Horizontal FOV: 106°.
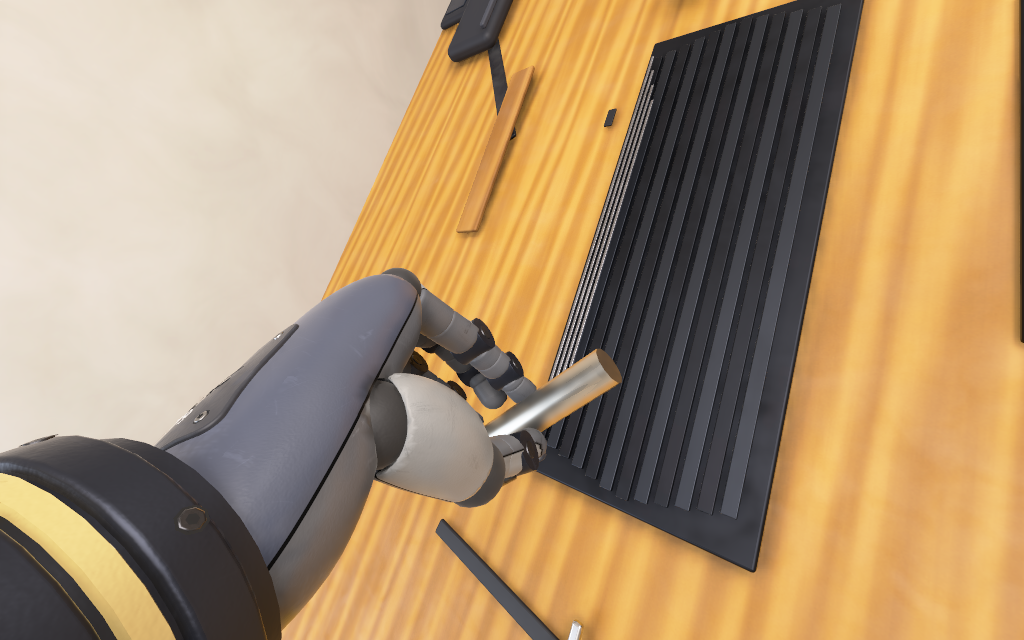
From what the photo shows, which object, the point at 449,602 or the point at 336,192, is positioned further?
the point at 336,192

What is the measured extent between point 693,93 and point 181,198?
5.615ft

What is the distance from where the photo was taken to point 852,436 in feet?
0.962

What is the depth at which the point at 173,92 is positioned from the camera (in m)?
1.359

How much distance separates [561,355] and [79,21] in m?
1.818

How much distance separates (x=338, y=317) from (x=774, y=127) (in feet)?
1.530

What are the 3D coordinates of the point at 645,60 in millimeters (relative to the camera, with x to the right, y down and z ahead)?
(190, -369, 553)

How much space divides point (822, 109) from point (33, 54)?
6.301 ft

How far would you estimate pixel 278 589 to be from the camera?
0.209ft

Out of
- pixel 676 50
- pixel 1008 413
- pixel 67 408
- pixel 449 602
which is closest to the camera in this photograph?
pixel 1008 413

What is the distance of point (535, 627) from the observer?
36.5 centimetres

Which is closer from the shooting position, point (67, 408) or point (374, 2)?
point (67, 408)

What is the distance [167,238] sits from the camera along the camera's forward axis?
54.94 inches

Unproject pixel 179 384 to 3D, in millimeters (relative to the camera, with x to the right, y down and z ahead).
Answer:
(-1260, 244, 1475)

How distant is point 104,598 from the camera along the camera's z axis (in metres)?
0.044

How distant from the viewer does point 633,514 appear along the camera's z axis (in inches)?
13.53

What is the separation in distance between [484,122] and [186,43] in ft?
4.601

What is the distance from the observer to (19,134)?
3.675 feet

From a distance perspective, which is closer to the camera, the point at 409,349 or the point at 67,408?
the point at 409,349

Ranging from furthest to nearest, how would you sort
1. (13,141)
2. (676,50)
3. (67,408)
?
(67,408) → (13,141) → (676,50)

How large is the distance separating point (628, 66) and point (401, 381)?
638mm

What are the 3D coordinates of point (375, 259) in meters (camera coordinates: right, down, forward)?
(-0.272, -0.120, 0.775)

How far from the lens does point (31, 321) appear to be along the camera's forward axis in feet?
3.873
